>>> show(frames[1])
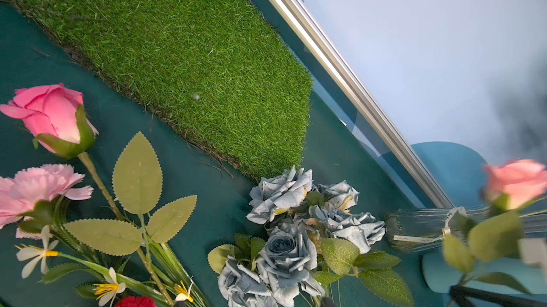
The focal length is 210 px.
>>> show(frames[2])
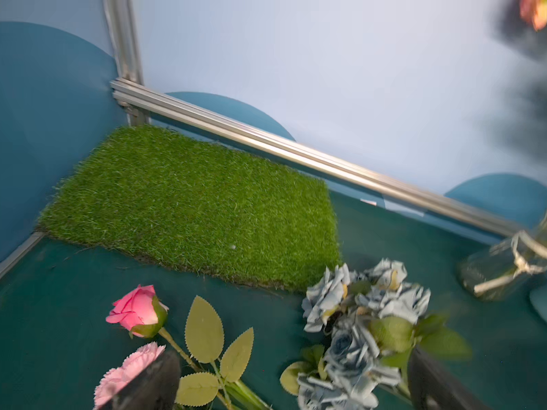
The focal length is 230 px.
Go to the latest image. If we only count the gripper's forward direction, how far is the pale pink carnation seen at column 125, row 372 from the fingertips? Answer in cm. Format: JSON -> {"answer_cm": 7.1}
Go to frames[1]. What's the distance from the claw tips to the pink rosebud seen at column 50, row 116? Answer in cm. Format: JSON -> {"answer_cm": 20.1}
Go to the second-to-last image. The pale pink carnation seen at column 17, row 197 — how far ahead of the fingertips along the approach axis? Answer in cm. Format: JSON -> {"answer_cm": 6.4}
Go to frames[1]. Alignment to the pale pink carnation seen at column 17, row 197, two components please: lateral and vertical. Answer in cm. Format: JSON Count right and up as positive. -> {"right_cm": -16.4, "up_cm": 1.3}
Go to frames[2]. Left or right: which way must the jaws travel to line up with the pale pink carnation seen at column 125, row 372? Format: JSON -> {"answer": "left"}
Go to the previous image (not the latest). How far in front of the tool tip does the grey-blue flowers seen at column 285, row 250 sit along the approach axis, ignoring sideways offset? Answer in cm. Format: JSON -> {"answer_cm": 12.5}
